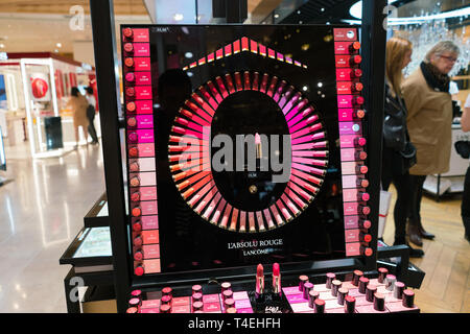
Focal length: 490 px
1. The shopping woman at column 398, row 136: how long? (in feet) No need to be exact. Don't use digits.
five feet
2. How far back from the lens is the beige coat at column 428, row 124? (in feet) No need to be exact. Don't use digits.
thirteen feet
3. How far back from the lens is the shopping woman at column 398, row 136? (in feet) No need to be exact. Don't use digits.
eleven feet
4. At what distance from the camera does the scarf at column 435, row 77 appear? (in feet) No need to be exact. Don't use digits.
twelve feet
